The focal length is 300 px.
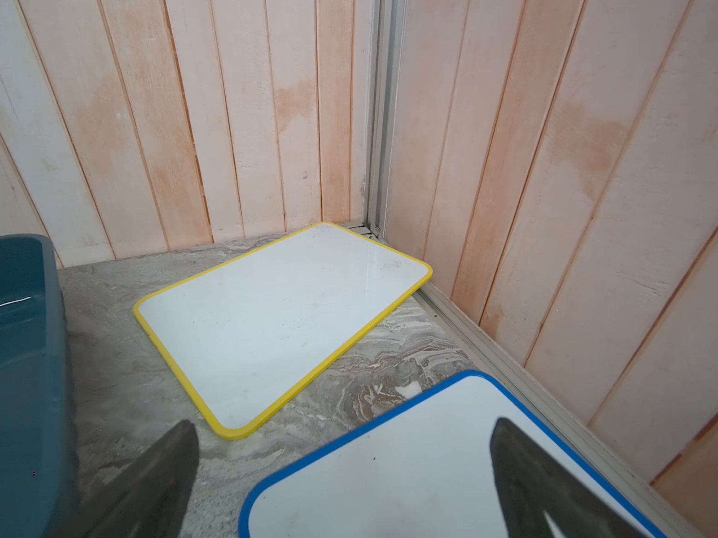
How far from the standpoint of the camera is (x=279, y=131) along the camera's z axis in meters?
0.45

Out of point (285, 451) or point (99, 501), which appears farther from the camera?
point (285, 451)

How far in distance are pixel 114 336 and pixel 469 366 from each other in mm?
349

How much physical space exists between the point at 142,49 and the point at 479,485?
54.0 centimetres

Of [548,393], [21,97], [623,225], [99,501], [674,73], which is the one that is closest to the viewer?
[99,501]

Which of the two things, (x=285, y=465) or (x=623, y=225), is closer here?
(x=285, y=465)

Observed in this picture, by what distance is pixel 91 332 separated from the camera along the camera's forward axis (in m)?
0.30

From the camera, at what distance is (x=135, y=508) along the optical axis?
6.1cm

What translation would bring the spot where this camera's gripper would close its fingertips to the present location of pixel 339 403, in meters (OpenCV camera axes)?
(-0.013, 0.053, 0.150)

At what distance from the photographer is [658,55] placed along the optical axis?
20.8 cm

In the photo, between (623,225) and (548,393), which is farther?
(548,393)

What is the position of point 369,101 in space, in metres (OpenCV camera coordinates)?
(0.015, -0.251, 0.482)

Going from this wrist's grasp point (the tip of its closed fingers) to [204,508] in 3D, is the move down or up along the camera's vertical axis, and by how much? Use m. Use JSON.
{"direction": "down", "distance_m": 0.087}

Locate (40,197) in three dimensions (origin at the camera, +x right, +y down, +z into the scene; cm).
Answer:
(-41.6, -8.7, 37.2)

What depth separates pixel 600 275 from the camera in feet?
0.86

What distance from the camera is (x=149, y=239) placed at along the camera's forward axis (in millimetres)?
445

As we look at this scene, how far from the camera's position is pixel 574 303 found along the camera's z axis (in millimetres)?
285

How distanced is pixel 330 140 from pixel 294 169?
0.07 m

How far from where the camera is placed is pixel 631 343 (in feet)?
0.82

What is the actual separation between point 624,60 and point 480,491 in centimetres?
29.7

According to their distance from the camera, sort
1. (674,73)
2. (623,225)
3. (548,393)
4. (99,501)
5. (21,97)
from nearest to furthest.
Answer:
1. (99,501)
2. (674,73)
3. (623,225)
4. (548,393)
5. (21,97)

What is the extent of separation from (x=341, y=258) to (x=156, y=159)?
29.1 cm

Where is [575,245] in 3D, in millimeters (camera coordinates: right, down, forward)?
(191, -20, 276)

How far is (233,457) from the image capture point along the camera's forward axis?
207 millimetres

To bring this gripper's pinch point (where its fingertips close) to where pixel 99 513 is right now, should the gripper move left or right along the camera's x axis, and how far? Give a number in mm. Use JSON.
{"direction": "left", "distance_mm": 49}

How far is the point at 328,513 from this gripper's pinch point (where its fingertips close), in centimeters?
12.6

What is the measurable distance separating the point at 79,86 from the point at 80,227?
0.17 m
